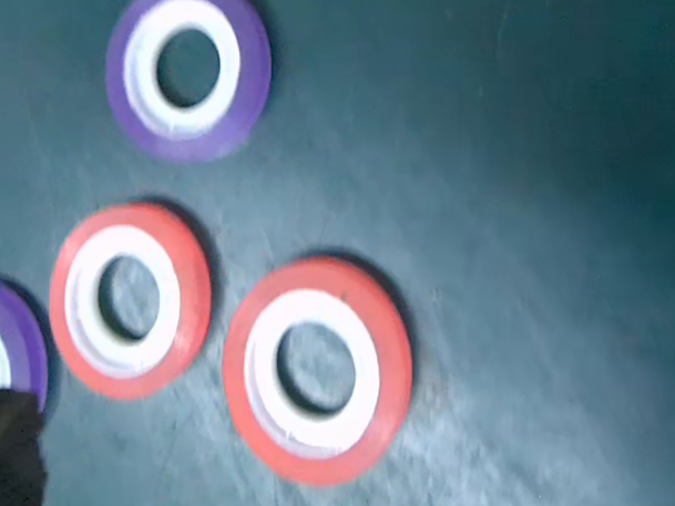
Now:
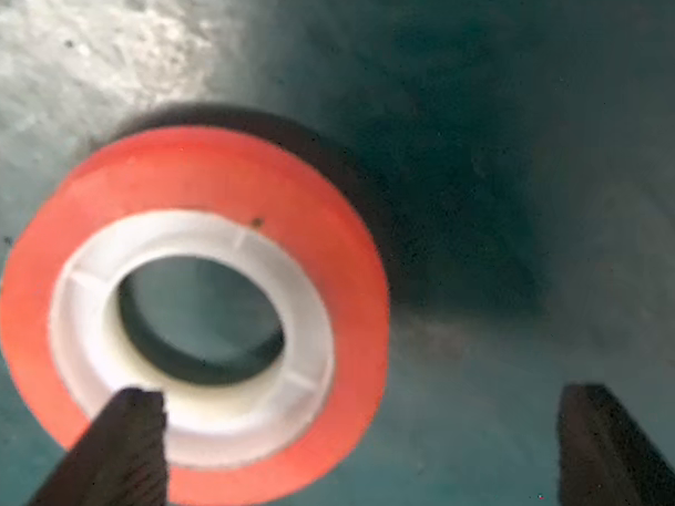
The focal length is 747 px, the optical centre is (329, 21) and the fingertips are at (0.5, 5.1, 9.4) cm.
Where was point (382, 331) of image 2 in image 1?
[402, 367]
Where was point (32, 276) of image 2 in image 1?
[238, 333]
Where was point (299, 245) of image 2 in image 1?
[365, 317]
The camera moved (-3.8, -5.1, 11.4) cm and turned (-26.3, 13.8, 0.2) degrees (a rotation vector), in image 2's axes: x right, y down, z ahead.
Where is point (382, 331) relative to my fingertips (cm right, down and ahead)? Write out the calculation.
In image 1: (402, 367)
Lens distortion: small
Corrected for the turn = (402, 367) rotated by (26.3, -13.8, -0.2) degrees = (220, 2)
Shift in y = 2 - 331 = -329 px
Pixels from centre = 2 - 21 = -19 px
Depth = (focal length * move down - pixels from centre * move ahead) / shift = (747 * (-5.1) - (-19) * 11.4) / (-329) = (-3809.7 - (-216.6)) / (-329) = -3593.1 / (-329) = 10.9 cm
Right of the camera: about 0.8 cm
Down from the camera: about 4.2 cm
Offset = (right, down, depth) - fingertips = (0.8, 4.2, 10.9) - (0.5, 5.1, 9.4) = (0.3, -0.9, 1.5) cm
Would closing now pinch that exact spot? no
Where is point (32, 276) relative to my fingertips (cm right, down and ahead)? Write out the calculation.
In image 1: (238, 333)
Lens distortion: small
Corrected for the turn = (238, 333) rotated by (26.3, -13.8, -0.2) degrees = (59, -20)
Shift in y = -20 - 276 = -296 px
Pixels from centre = -20 - 21 = -41 px
Depth = (focal length * move down - pixels from centre * move ahead) / shift = (747 * (-5.1) - (-41) * 11.4) / (-296) = (-3809.7 - (-467.4)) / (-296) = -3342.3 / (-296) = 11.3 cm
Right of the camera: about -4.5 cm
Down from the camera: about 3.6 cm
Offset = (right, down, depth) - fingertips = (-4.5, 3.6, 11.3) - (0.5, 5.1, 9.4) = (-5.0, -1.5, 1.9) cm
Would closing now pinch that exact spot? no
